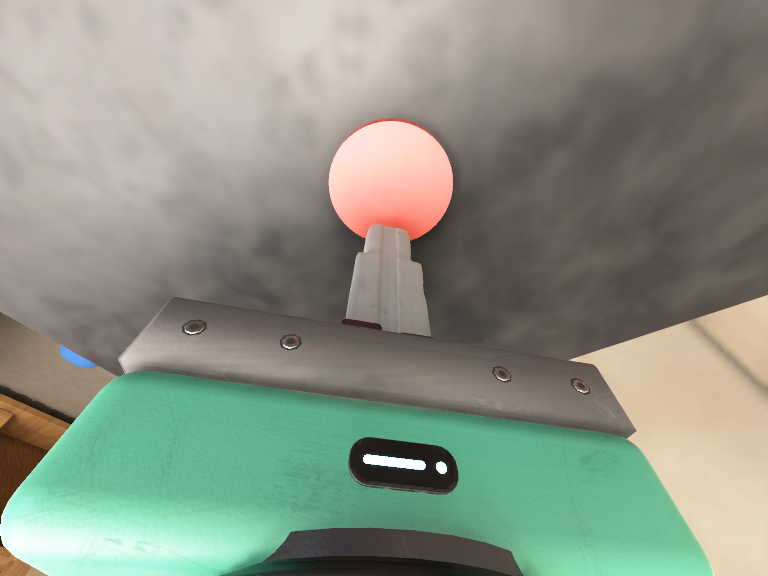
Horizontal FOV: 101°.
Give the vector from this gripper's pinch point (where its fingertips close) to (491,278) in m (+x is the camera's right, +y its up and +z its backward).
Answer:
(0.067, -0.017, -0.037)

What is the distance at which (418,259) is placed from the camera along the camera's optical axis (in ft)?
0.633

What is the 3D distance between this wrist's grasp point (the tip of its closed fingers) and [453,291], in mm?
67

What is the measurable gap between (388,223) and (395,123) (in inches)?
1.90

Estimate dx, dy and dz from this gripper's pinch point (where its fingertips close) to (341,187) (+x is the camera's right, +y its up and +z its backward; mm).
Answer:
(-22, 27, 4)

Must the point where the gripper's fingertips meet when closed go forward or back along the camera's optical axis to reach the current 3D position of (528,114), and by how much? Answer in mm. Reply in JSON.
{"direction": "back", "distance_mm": 19}

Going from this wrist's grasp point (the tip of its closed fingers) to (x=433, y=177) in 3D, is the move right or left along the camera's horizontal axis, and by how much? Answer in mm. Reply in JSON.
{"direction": "right", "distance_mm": 23}

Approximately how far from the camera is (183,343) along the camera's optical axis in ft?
0.215

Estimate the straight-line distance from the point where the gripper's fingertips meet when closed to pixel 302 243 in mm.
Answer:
55

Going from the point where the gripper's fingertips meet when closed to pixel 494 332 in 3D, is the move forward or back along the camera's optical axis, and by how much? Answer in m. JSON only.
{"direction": "forward", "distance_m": 0.066}

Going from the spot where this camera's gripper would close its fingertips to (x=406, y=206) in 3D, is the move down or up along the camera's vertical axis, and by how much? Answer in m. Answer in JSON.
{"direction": "up", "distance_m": 0.019}

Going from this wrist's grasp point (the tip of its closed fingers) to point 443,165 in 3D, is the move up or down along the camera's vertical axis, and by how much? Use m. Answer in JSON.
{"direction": "up", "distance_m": 0.035}

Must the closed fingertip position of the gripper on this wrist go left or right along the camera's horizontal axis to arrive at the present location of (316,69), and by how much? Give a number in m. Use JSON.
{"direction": "left", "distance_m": 0.030}

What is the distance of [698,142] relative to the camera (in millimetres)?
149

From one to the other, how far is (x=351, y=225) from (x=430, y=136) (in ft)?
0.194

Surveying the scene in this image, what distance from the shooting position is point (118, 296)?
0.715ft

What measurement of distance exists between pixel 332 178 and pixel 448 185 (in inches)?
2.26

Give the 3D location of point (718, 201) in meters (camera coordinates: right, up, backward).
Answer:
(0.175, 0.045, -0.166)

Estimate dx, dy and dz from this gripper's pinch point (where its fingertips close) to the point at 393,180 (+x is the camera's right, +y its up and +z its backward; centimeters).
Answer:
(0.4, 3.0, 0.7)

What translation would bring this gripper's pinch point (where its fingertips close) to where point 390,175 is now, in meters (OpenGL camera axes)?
(0.002, 0.032, 0.009)
